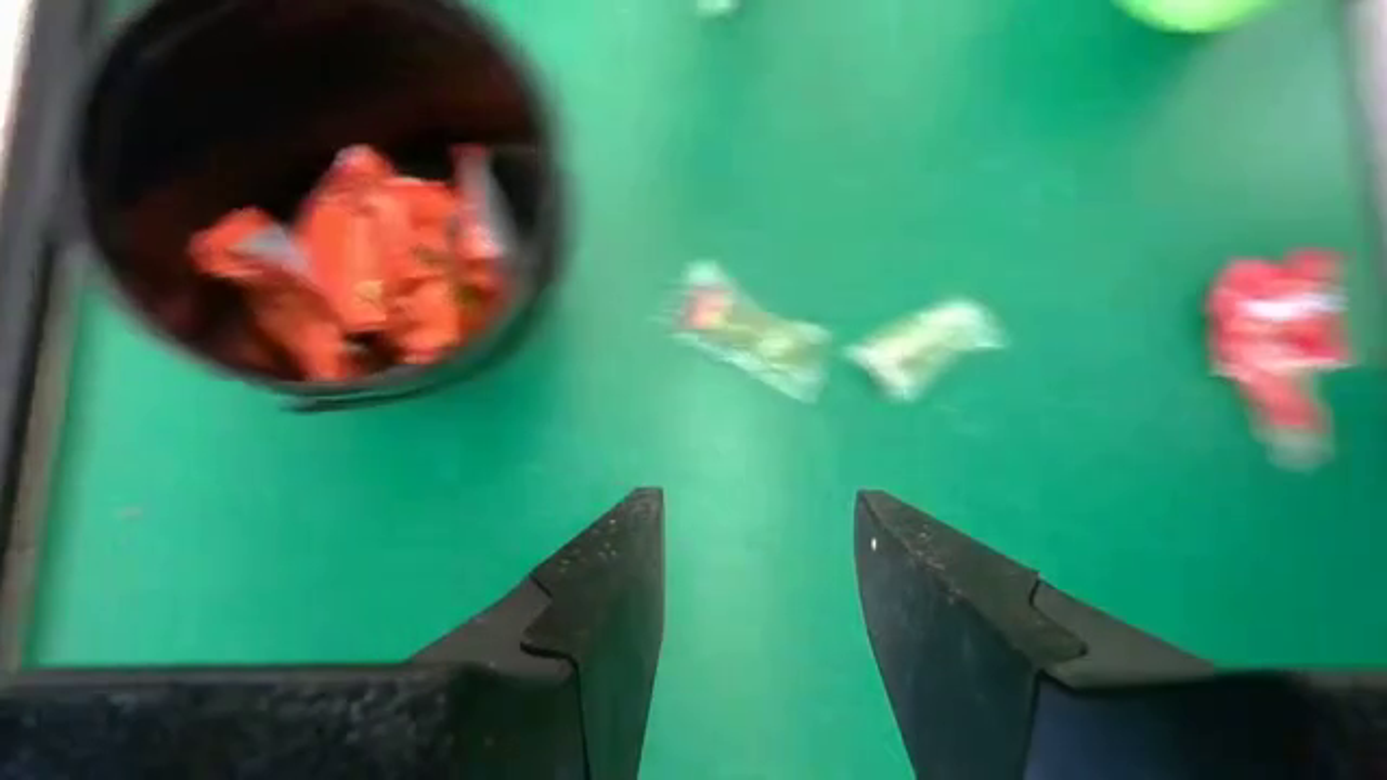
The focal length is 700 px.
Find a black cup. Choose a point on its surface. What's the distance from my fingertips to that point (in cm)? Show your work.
Where the fingertips would meet: at (764, 519), depth ≈ 11.0 cm
Black cup: at (243, 85), depth ≈ 25.4 cm
Ahead = object depth - fingertip depth = 25.4 - 11.0 = 14.4 cm
Right of the fingertips ≈ -17.7 cm
Down from the fingertips ≈ -13.3 cm
Straight-line distance = √(ahead² + right² + down²) = √(14.4² + (-17.7)² + (-13.3)²) = 26.4 cm
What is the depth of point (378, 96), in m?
0.286
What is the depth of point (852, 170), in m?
0.379
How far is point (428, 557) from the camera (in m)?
0.310
